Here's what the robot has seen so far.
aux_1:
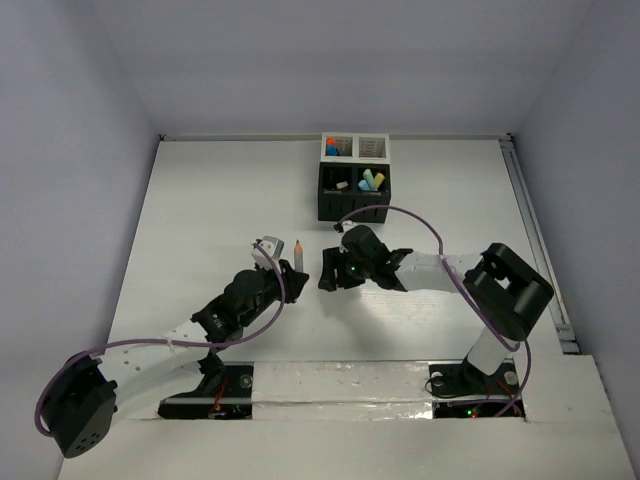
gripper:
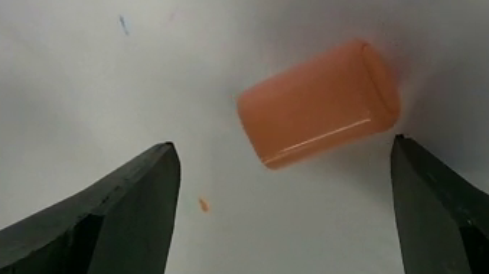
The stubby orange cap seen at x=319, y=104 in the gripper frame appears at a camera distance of 0.143 meters.
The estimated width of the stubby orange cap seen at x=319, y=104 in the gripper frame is 0.024 meters.
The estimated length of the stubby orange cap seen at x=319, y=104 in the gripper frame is 0.043 meters.
